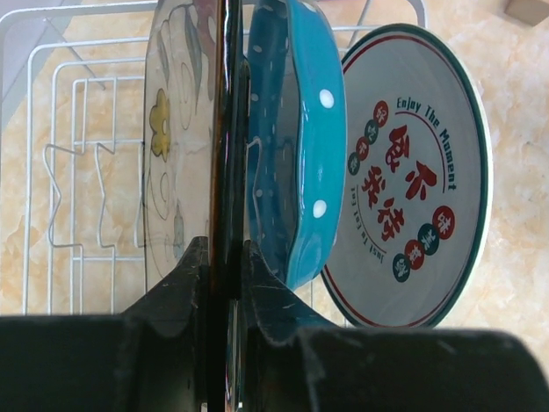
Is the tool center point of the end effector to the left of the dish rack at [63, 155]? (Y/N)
N

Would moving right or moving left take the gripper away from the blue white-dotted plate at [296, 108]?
left

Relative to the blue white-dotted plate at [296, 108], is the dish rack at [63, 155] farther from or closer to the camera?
farther

